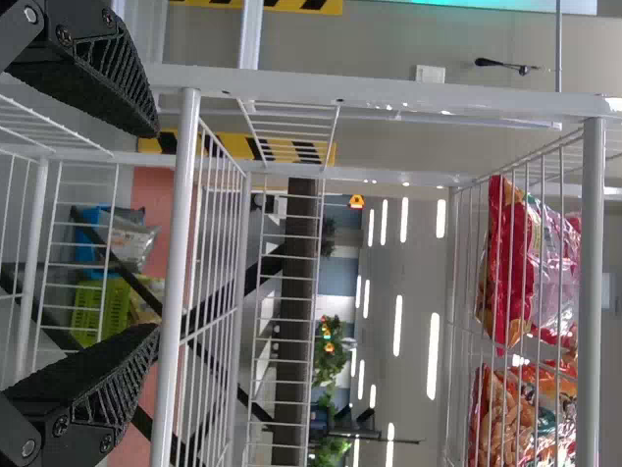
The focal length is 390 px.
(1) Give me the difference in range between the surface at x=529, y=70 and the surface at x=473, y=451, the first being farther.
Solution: 1126 mm.
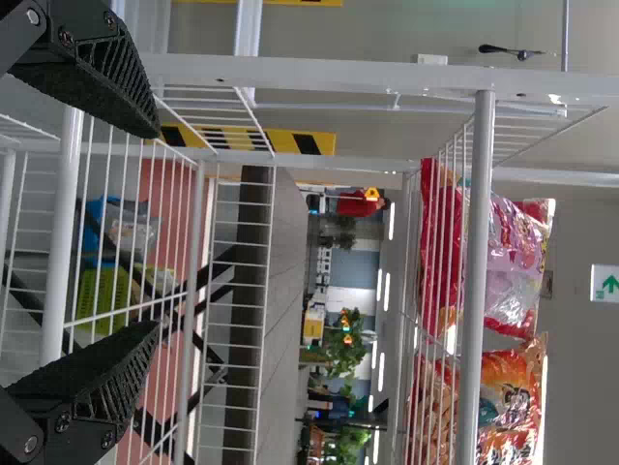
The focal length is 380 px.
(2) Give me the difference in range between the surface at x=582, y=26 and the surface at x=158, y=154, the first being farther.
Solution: 975 mm.
